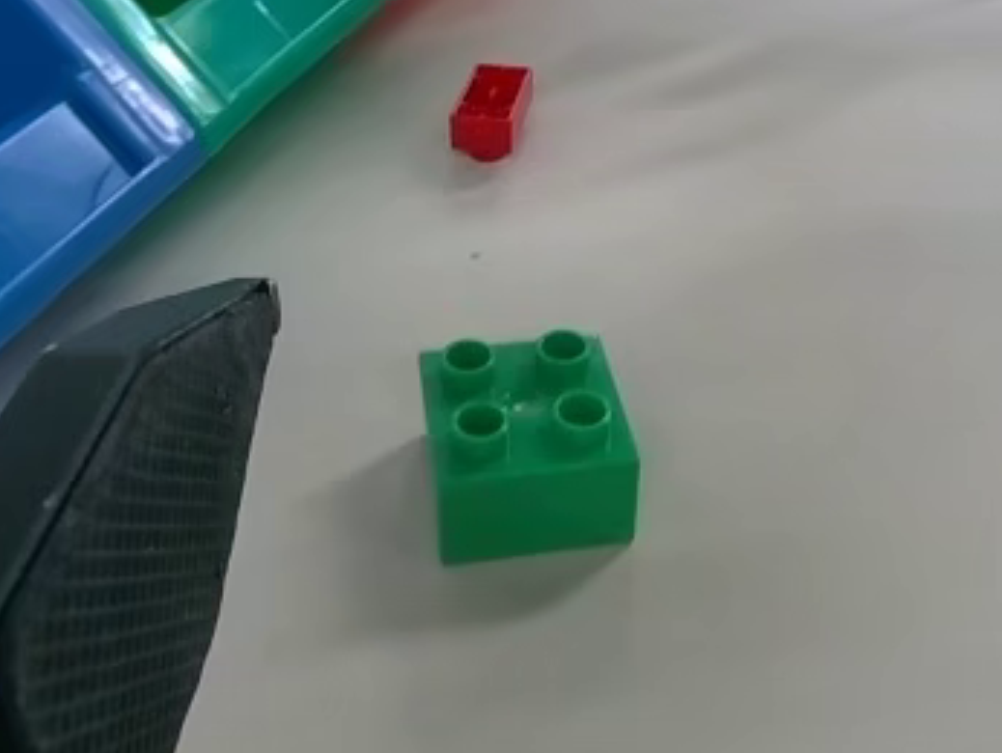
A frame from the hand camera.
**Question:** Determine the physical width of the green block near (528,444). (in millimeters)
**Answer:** 31 mm

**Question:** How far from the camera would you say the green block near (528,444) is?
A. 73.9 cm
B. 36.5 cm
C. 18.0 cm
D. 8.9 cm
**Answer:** C. 18.0 cm

